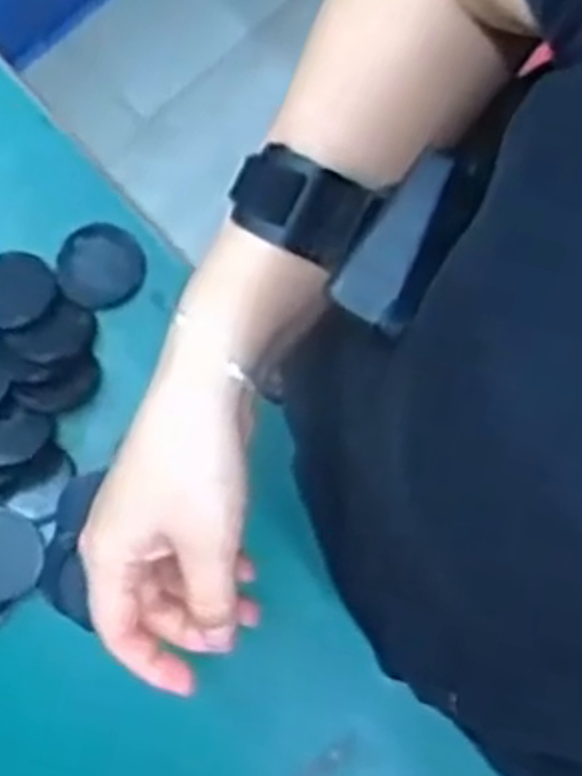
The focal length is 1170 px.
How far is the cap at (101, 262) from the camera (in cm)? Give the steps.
Edge pixels: (55, 268), (146, 268)
True size ~ 5.3 cm
Apparent size = 146 - 55 = 91 px
Depth = focal length * true size / apparent size = 1170 * 5.3 / 91 = 68.1 cm
